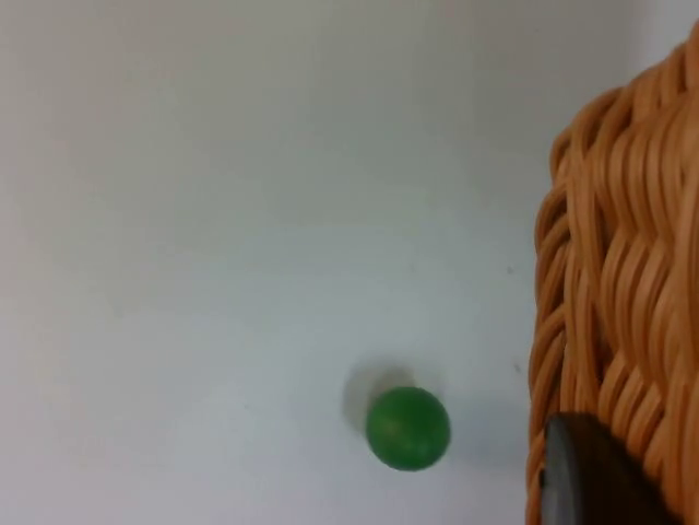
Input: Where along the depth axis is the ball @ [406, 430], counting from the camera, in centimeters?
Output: 33.6 cm.
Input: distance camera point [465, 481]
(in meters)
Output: 0.406 m.
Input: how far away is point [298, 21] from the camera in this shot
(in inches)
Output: 12.7 in.
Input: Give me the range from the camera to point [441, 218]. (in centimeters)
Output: 37.2 cm.
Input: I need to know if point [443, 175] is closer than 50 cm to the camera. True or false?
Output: True.
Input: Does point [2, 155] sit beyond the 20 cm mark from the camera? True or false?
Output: True.
